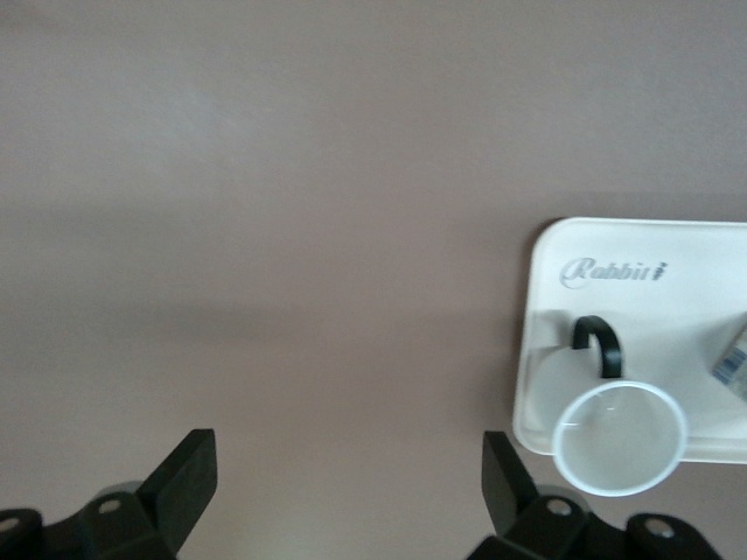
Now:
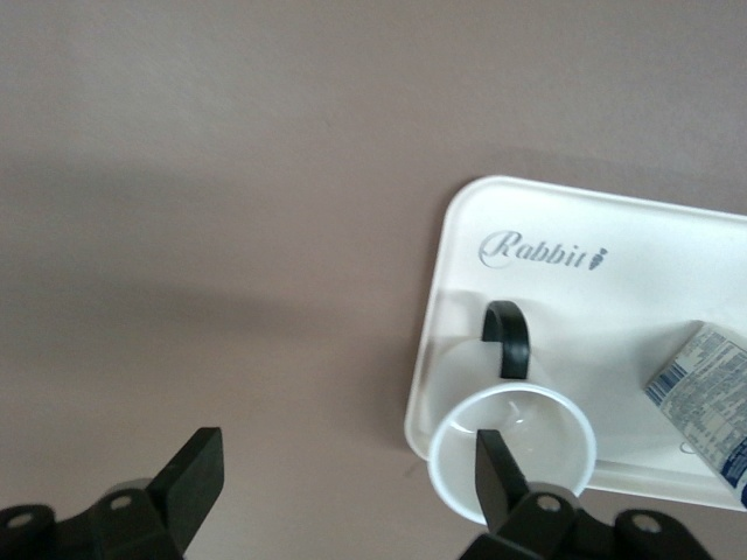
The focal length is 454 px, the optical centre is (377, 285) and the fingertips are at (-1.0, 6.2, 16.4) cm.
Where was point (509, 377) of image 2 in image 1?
[608, 377]
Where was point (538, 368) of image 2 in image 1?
[626, 365]
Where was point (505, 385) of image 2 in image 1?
[608, 384]
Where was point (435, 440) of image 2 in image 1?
[556, 437]
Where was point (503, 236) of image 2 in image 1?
[579, 262]
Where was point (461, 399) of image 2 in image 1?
[570, 400]
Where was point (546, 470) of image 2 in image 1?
[645, 449]
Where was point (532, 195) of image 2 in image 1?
[601, 228]
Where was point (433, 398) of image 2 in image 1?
[539, 401]
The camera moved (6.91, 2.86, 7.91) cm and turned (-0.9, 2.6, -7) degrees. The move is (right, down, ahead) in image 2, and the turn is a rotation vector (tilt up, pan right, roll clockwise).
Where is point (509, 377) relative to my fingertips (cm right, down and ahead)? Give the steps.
In image 1: (608, 377)
Lens distortion: small
With the camera's turn undone = (608, 377) rotated by (0.9, -2.6, 7) degrees = (570, 393)
Disparity in x = 570 - 509 = 61 px
Pixels from centre = 570 - 377 = 193 px
Depth = (focal length · move right - pixels from centre · move ahead) / disparity = (454 · 6.91 - 193 · 7.91) / 61 = (3137.14 - 1526.63) / 61 = 1610.51 / 61 = 26.4 cm
Right of the camera = (x - centre x) · depth / focal length = (509 - 377) · 26.4 / 454 = 7.7 cm
Down from the camera = (y - centre y) · depth / focal length = (377 - 285) · 26.4 / 454 = 5.3 cm
Offset = (right, down, depth) - fingertips = (7.7, 5.3, 26.4) - (-1.0, 6.2, 16.4) = (8.7, -0.9, 10.0) cm
If I closed now, would that point be between the fingertips? no
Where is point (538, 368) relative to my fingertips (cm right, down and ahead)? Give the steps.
In image 1: (626, 365)
Lens distortion: small
With the camera's turn undone = (626, 365) rotated by (0.9, -2.6, 7) degrees = (588, 384)
Disparity in x = 588 - 538 = 50 px
Pixels from centre = 588 - 377 = 211 px
Depth = (focal length · move right - pixels from centre · move ahead) / disparity = (454 · 6.91 - 211 · 7.91) / 50 = (3137.14 - 1669.01) / 50 = 1468.13 / 50 = 29.4 cm
Right of the camera = (x - centre x) · depth / focal length = (538 - 377) · 29.4 / 454 = 10.4 cm
Down from the camera = (y - centre y) · depth / focal length = (368 - 285) · 29.4 / 454 = 5.4 cm
Offset = (right, down, depth) - fingertips = (10.4, 5.4, 29.4) - (-1.0, 6.2, 16.4) = (11.4, -0.8, 13.0) cm
If I closed now, would that point be between the fingertips? no
